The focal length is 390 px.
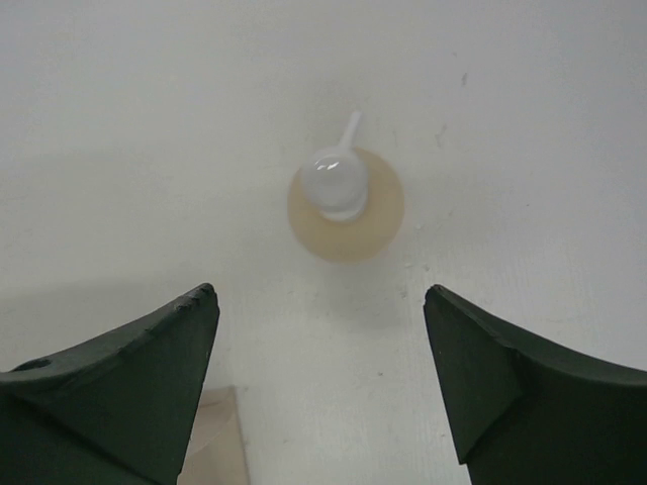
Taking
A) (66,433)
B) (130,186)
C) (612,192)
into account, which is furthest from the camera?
(130,186)

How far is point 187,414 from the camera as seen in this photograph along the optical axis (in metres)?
0.117

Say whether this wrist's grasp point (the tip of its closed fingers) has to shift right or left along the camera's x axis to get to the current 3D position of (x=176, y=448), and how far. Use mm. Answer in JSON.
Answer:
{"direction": "left", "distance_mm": 40}

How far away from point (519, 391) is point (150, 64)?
1.431ft

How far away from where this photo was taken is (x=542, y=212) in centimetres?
34.1

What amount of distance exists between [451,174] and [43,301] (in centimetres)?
41.9

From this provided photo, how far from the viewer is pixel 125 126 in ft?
1.289

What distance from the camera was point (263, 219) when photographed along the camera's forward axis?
1.218 ft

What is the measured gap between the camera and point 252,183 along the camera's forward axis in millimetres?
374

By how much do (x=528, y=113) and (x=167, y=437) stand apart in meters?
0.370

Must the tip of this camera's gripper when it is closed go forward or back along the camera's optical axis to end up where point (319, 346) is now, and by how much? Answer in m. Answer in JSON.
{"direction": "forward", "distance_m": 0.210}

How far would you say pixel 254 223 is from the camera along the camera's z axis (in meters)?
0.372

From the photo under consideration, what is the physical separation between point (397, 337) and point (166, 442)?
27.3cm

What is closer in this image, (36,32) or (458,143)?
(458,143)

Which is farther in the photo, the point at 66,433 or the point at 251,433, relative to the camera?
the point at 251,433

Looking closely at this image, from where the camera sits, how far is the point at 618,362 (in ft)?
1.076

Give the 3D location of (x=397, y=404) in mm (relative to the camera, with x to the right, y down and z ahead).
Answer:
(65, 142, 349)

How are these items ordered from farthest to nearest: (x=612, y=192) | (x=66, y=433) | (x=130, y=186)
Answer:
(x=130, y=186) > (x=612, y=192) > (x=66, y=433)

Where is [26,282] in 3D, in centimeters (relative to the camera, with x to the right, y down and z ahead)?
(-30.5, 3.8, 39.8)

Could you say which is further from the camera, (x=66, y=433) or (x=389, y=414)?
(x=389, y=414)

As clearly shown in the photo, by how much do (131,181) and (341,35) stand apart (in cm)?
24.8

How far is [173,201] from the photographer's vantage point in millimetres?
383

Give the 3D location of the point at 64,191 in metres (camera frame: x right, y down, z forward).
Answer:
(-0.266, -0.055, 0.398)

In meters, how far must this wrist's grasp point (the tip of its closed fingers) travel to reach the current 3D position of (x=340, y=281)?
0.212

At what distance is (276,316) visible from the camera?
0.366m

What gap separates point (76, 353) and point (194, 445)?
27.2 cm

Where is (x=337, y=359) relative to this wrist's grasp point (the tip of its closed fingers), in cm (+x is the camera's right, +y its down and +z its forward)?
(1.2, 8.6, 20.8)
